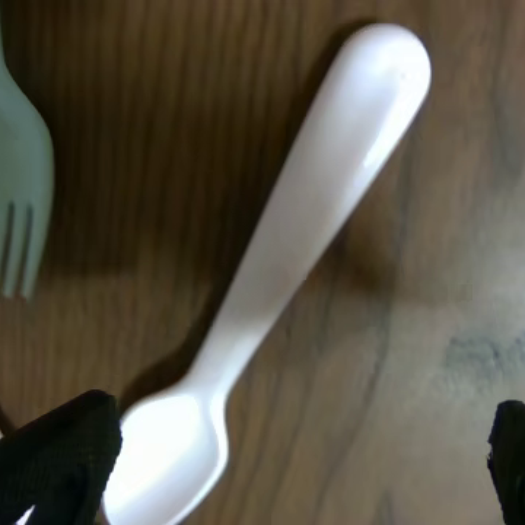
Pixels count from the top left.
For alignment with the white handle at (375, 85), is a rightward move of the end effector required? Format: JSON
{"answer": true}
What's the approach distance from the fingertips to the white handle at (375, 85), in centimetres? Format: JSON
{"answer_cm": 4.5}
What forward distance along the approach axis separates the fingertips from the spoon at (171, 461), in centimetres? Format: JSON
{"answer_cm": 3.5}
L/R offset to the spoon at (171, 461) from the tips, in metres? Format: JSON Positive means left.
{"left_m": 0.041}
